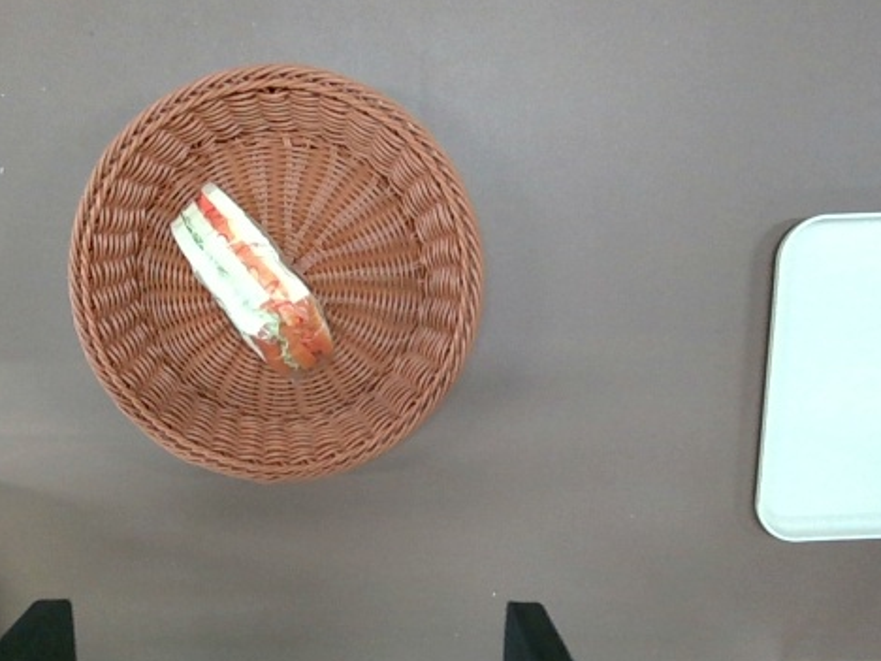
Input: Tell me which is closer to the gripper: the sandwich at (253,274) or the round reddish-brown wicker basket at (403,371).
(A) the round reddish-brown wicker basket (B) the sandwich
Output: (B) the sandwich
